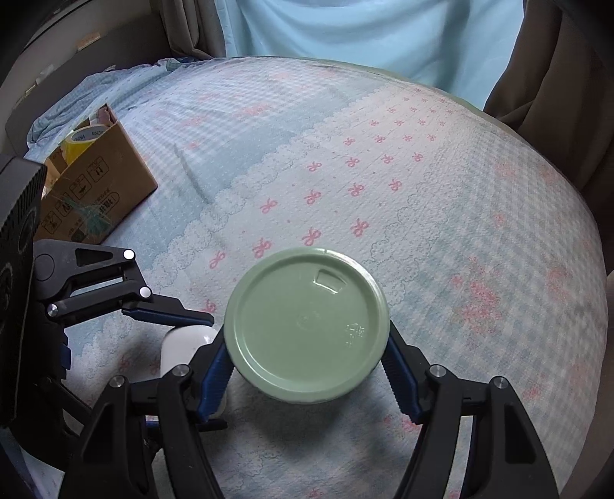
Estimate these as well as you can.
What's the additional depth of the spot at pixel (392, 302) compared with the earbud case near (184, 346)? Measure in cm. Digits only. 3.8
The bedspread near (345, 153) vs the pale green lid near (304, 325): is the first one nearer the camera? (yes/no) no
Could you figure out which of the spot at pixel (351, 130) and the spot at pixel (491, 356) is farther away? spot at pixel (351, 130)
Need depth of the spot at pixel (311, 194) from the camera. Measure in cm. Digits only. 19.8
